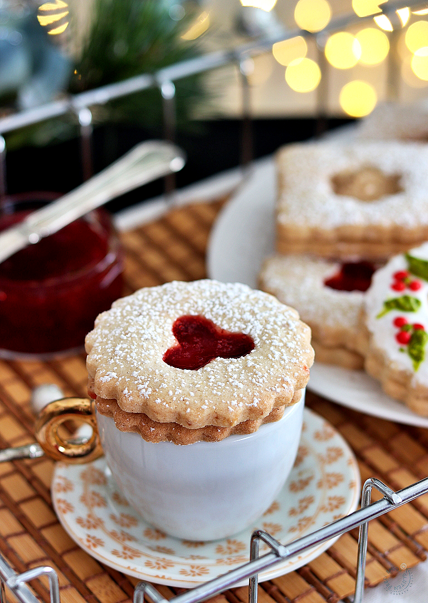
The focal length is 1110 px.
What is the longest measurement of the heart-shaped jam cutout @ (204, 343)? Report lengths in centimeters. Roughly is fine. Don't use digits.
Three centimetres

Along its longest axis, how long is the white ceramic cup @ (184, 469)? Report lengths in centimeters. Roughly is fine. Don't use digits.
Eight centimetres

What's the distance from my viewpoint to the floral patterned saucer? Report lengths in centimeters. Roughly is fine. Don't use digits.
Thirty-seven centimetres

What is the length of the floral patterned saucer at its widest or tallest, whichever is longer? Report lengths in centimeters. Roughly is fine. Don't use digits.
Ten centimetres

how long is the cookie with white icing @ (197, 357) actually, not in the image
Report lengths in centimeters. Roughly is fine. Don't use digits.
Seven centimetres

